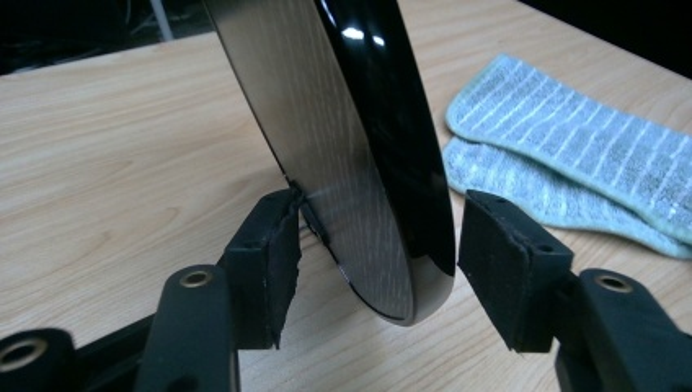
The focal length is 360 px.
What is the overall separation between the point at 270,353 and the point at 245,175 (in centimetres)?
12.9

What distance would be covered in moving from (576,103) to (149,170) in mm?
352

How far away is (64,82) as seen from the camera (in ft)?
1.069

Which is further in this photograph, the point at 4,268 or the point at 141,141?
the point at 141,141

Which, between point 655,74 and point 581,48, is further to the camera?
point 581,48

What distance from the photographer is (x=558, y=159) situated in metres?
0.255

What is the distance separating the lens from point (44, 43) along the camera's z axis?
130.3 centimetres

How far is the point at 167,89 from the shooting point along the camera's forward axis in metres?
0.326

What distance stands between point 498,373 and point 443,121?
0.204 m

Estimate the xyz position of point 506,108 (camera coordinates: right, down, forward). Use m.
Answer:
(0.138, -0.076, 0.304)

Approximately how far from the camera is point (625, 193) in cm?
23.9

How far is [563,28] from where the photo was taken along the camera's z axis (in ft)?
1.468

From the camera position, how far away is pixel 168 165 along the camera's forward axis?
10.34 inches

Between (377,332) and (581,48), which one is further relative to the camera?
(581,48)

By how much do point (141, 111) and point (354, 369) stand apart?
10.68 inches

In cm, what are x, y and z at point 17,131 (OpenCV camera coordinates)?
(-26.1, -5.2, 27.9)

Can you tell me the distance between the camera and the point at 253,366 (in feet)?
0.576

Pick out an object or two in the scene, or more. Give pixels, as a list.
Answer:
- standing black plate (359, 154)
